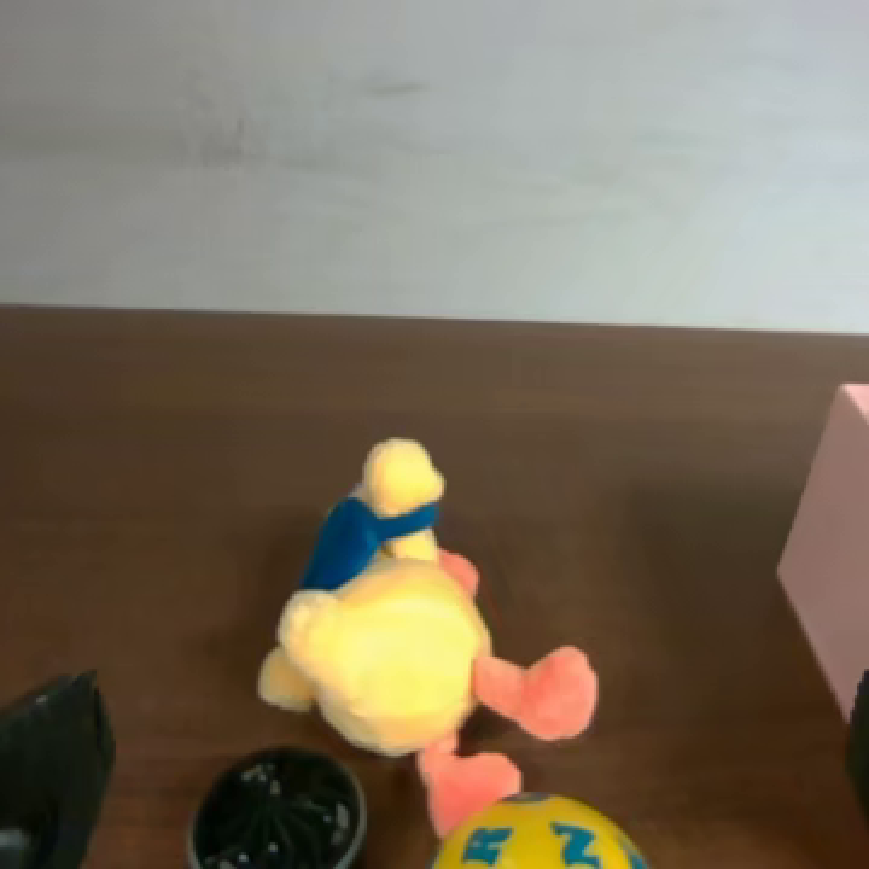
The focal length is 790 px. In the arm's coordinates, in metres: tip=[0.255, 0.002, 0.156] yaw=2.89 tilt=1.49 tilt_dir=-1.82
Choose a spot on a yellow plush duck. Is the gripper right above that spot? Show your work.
Yellow plush duck: at (392, 652)
Where the gripper would land: below the image
Error right in the image ≈ -0.024 m
Error up in the image ≈ 0.121 m
Image right, in the arm's axes = (cos(yaw), sin(yaw)) = (cos(2.89), sin(2.89)) = (-0.969, 0.249)
Image up, in the arm's axes = (-sin(yaw), cos(yaw)) = (-0.249, -0.969)
Move = error right * image right + error up * image up = -0.024 * (-0.969, 0.249) + 0.121 * (-0.249, -0.969) = (-0.007, -0.123) m
Goal = tip + move = (0.255, 0.002) + (-0.007, -0.123) = (0.248, -0.121) m
Distance to move = sqrt((-0.007)^2 + (-0.123)^2) = 0.123 m
Lined up (within 0.02 m)? 0.123 >= 0.02, so no
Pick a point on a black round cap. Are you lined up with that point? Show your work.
Black round cap: at (278, 812)
Where the gripper would land: below the image
Error right in the image ≈ -0.053 m
Error up in the image ≈ 0.078 m
Image right, in the arm's axes = (cos(yaw), sin(yaw)) = (cos(2.89), sin(2.89)) = (-0.969, 0.249)
Image up, in the arm's axes = (-sin(yaw), cos(yaw)) = (-0.249, -0.969)
Move = error right * image right + error up * image up = -0.053 * (-0.969, 0.249) + 0.078 * (-0.249, -0.969) = (0.032, -0.089) m
Goal = tip + move = (0.255, 0.002) + (0.032, -0.089) = (0.287, -0.087) m
Distance to move = sqrt(0.032^2 + (-0.089)^2) = 0.095 m
Lined up (within 0.02 m)? 0.095 >= 0.02, so no
